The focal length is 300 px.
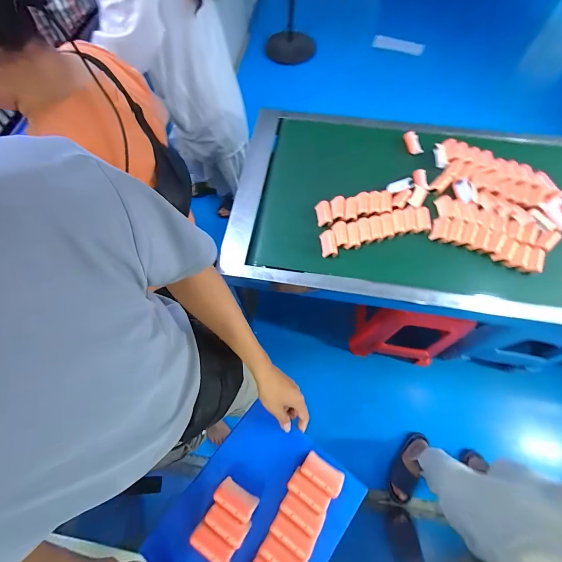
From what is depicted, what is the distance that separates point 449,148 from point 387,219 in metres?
0.364

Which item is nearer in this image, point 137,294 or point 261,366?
point 137,294

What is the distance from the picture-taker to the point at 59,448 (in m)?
0.239

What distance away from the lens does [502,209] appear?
891 mm

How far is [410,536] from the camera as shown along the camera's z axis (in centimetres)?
115.3

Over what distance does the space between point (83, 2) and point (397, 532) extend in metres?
2.494

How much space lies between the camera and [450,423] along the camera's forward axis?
1.697 meters

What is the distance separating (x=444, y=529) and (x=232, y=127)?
75.29 inches

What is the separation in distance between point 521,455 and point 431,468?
0.746 metres

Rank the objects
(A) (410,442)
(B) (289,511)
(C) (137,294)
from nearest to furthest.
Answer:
(C) (137,294) → (B) (289,511) → (A) (410,442)

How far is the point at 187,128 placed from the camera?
1255 millimetres

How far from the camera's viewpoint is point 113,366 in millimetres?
264

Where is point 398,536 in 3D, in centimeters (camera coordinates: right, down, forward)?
(46.0, 99.8, 115.1)

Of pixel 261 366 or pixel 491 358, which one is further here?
pixel 491 358

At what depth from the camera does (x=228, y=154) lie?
4.390ft

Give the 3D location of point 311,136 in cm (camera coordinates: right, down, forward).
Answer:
(11.8, -55.7, 113.9)

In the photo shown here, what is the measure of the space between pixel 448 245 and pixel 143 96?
88.5 cm

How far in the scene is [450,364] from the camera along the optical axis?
1802mm

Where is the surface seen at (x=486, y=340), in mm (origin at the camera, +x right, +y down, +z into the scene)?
(840, 243, 1204)

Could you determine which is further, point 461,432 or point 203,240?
point 461,432

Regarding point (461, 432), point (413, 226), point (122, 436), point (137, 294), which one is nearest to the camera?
point (137, 294)

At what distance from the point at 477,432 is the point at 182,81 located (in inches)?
86.51

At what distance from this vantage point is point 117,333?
25.5 cm
